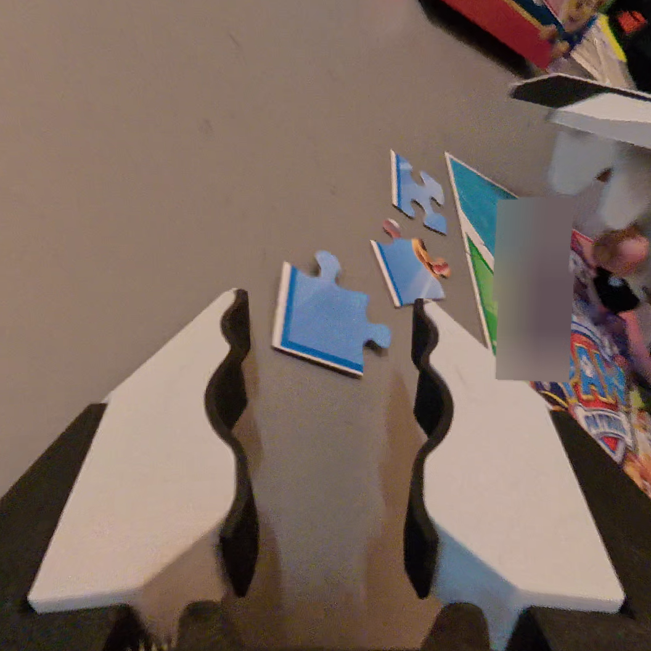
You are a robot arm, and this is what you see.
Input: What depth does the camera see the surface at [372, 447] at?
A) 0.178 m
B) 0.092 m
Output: A
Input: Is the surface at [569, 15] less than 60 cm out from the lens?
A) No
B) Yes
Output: B
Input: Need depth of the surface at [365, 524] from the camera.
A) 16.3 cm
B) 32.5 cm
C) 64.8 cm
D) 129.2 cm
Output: A
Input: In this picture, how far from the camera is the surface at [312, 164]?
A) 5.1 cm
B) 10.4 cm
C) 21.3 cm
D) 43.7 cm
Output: C
